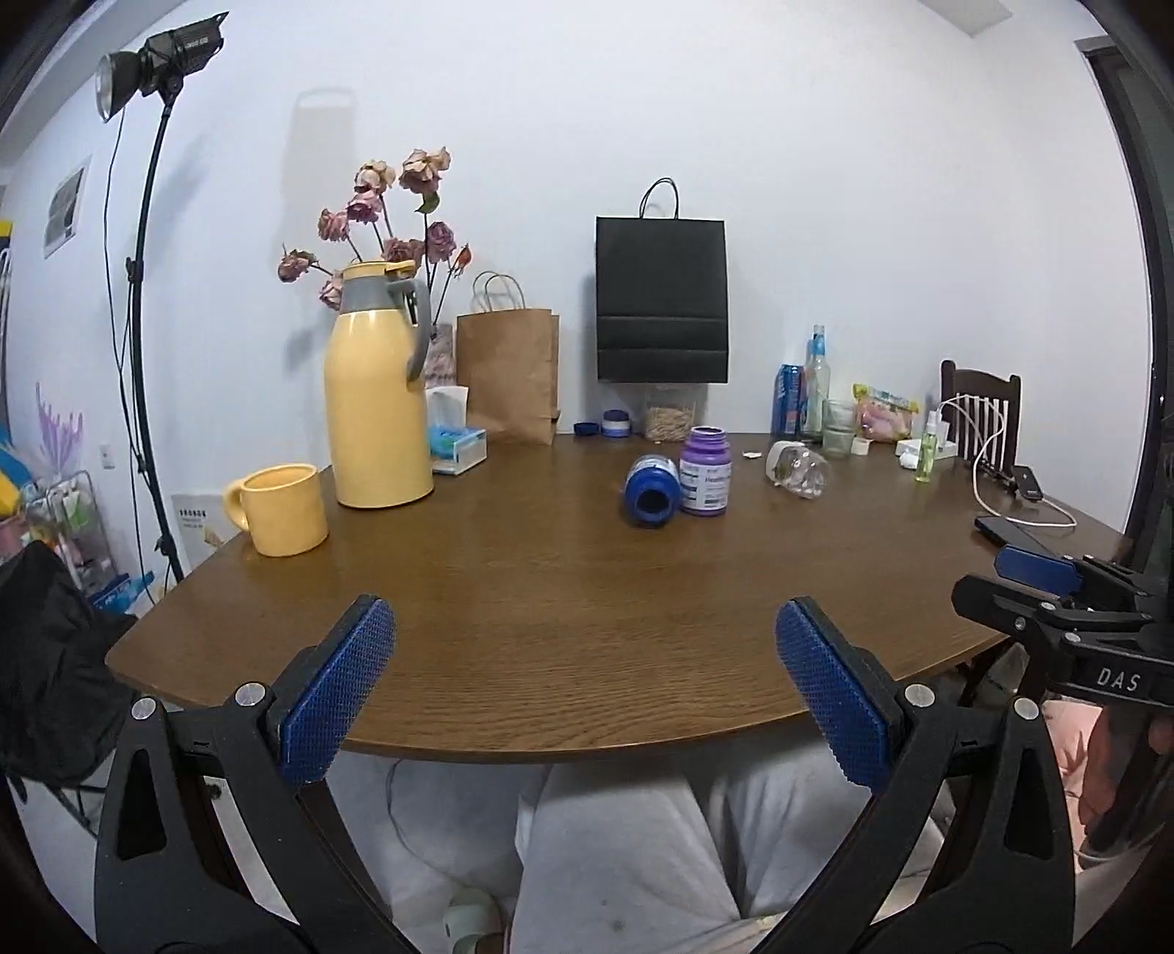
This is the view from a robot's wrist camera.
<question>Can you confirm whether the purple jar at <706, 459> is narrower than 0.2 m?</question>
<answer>Yes</answer>
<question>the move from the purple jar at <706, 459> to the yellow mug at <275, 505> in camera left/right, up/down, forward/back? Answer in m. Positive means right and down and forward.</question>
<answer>-0.450, 0.048, -0.130</answer>
